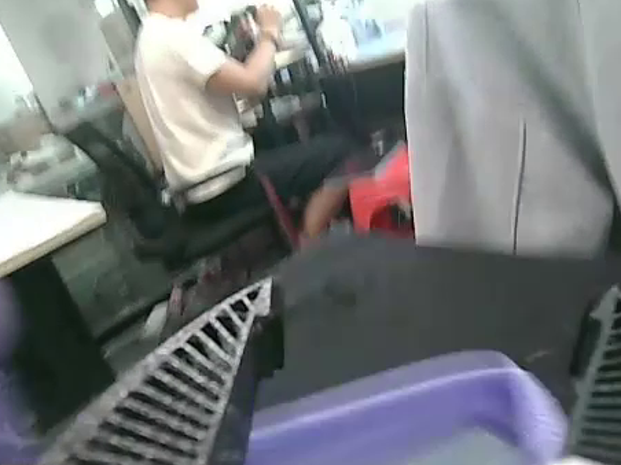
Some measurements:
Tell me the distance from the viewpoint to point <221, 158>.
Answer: Roughly 64.4 inches from the viewpoint.
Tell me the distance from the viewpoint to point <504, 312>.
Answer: Roughly 18.3 inches from the viewpoint.
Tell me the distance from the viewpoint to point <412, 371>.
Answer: Roughly 17.6 inches from the viewpoint.
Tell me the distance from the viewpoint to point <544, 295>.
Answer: Roughly 18.3 inches from the viewpoint.
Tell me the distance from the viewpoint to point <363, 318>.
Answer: Roughly 20.9 inches from the viewpoint.
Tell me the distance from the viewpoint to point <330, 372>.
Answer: Roughly 19.1 inches from the viewpoint.
